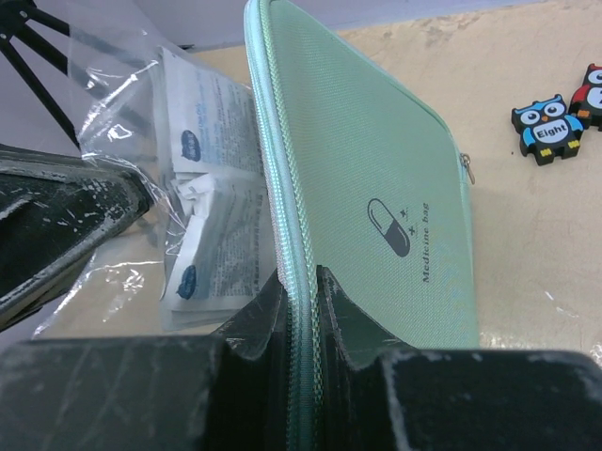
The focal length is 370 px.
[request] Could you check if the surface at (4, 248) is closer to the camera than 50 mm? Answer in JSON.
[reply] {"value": false}
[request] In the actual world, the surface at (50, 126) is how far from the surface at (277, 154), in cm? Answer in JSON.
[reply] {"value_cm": 67}
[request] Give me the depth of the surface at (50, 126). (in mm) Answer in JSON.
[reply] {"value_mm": 622}
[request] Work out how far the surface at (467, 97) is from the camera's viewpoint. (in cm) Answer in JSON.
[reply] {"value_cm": 45}
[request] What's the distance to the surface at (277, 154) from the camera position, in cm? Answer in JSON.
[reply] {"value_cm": 13}
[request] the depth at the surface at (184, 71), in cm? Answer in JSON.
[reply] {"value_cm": 13}
